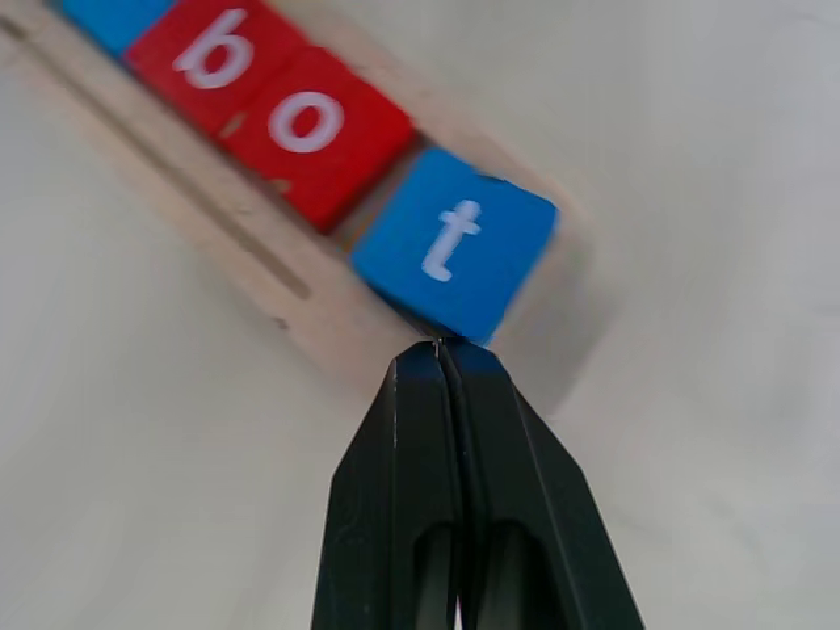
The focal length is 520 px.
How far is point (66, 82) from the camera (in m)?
0.12
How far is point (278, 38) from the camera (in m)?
0.12
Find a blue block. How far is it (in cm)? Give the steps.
Location: (460, 236)
Opposite edges: (414, 310), (491, 177)
Size in the image = √((491 − 414)² + (310 − 177)²) = 154 px
Real size ≈ 3.1 cm
Distance = focal length × real size / size in the image = 520 × 3.1 / 154 = 10.5 cm
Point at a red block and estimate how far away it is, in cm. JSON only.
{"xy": [211, 53], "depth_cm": 11.7}
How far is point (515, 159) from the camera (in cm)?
11.9
